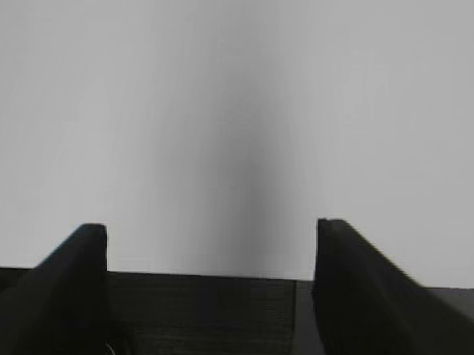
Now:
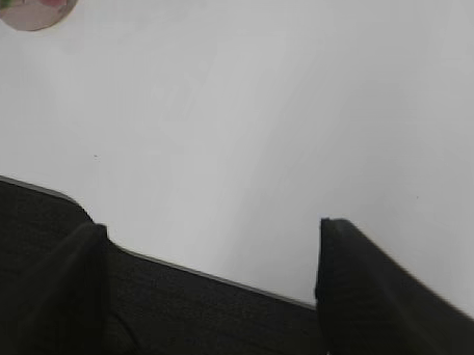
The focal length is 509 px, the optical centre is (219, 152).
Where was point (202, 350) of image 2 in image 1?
hidden
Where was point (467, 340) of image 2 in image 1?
on the gripper
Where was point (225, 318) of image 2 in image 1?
hidden
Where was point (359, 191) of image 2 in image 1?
[186, 159]
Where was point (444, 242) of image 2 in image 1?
[261, 190]
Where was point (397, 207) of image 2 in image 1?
[221, 167]
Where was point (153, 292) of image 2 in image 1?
hidden
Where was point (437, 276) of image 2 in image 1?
[258, 220]
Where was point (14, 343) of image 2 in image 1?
on the gripper
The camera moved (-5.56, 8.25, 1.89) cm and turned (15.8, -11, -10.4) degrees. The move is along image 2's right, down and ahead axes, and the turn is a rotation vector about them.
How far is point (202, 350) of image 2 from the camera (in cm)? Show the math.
In image 1: hidden, so can't triangulate
Depth ~ 105.2 cm
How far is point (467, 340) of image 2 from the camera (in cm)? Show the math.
In image 1: it moves with the camera, so can't triangulate
Depth ~ 7.2 cm
